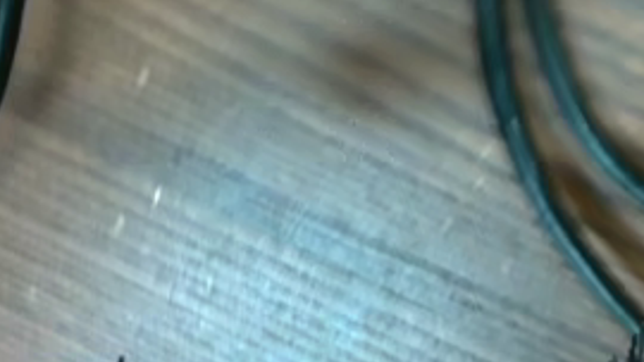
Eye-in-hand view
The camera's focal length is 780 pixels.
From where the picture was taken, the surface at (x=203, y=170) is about 142 mm away.
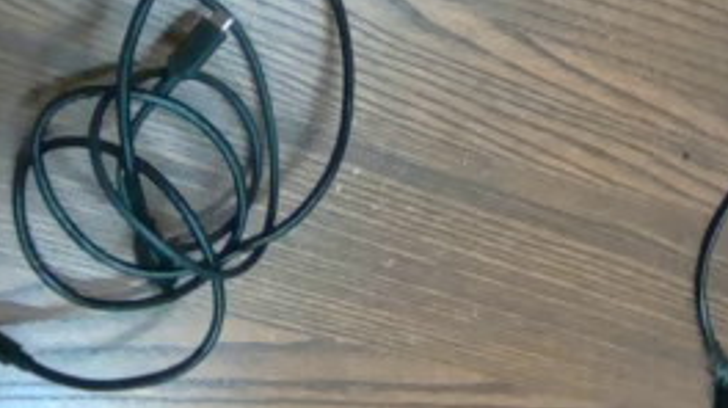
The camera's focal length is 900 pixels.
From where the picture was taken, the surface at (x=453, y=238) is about 429 mm away.
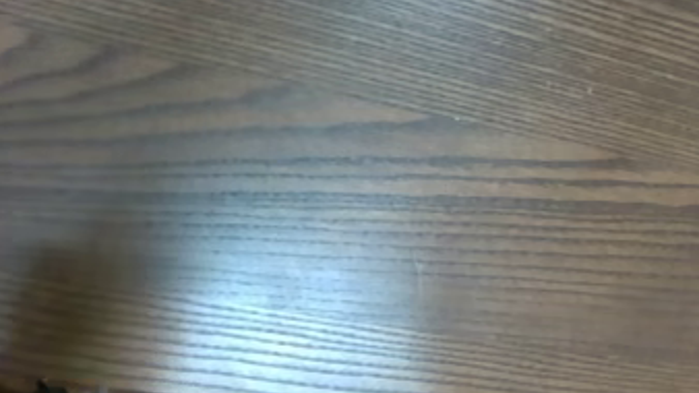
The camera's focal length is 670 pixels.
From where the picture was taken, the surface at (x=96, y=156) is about 329 mm away.
